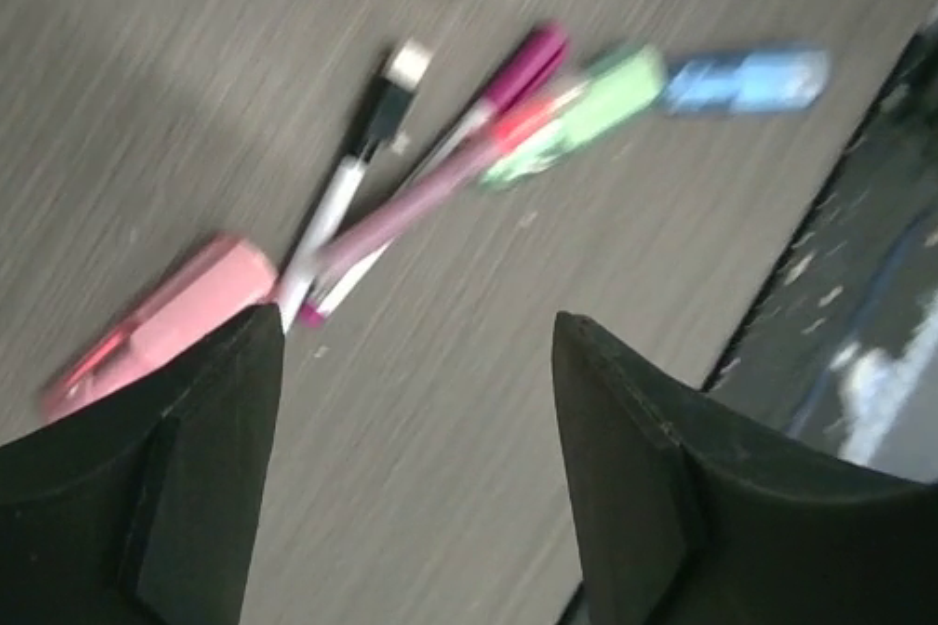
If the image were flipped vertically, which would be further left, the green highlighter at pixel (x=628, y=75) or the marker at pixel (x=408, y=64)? the marker
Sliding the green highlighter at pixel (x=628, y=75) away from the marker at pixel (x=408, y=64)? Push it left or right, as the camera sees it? right
